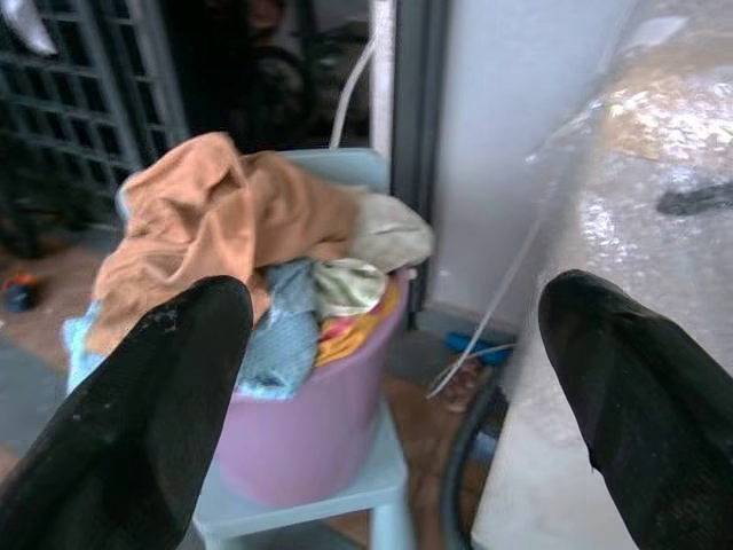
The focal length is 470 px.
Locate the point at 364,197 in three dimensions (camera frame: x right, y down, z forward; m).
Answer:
(-0.007, -0.091, 0.555)

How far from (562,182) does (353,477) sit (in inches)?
18.65

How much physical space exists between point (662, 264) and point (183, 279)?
347mm

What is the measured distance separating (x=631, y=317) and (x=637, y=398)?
0.013 meters

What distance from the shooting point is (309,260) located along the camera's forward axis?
1.362ft

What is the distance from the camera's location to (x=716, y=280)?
30.1cm

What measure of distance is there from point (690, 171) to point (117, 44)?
1.301m

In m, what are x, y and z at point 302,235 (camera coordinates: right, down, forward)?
(-0.060, -0.034, 0.412)

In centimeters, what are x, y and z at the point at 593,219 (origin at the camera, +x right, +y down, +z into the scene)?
(16.1, -3.9, 33.4)

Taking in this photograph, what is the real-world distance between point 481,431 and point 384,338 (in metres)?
0.523

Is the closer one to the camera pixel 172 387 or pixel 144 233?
pixel 172 387

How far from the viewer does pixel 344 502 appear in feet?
2.078

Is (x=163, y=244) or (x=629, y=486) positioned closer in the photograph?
(x=629, y=486)

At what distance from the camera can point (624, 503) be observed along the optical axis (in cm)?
7.4

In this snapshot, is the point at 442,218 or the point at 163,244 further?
the point at 442,218

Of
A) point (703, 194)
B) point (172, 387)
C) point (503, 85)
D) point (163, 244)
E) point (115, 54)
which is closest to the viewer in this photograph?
point (172, 387)

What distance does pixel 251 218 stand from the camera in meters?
0.371

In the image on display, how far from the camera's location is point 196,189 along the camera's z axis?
39.9 cm

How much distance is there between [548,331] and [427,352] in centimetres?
98.9

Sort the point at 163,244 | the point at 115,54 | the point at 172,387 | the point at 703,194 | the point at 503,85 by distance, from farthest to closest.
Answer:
the point at 115,54 → the point at 503,85 → the point at 163,244 → the point at 703,194 → the point at 172,387

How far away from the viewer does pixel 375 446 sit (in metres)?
0.674

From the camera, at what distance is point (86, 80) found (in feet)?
4.115

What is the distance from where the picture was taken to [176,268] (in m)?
0.376
